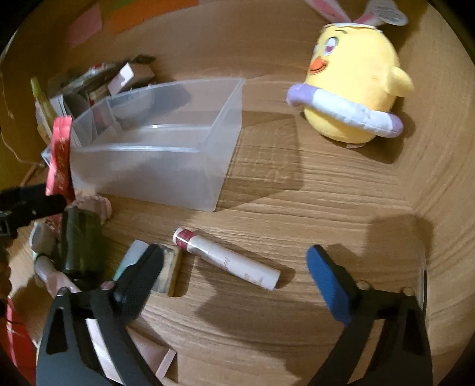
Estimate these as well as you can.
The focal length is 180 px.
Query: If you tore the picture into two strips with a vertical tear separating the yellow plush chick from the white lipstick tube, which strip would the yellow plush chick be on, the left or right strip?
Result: right
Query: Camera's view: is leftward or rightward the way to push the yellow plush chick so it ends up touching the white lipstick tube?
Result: leftward
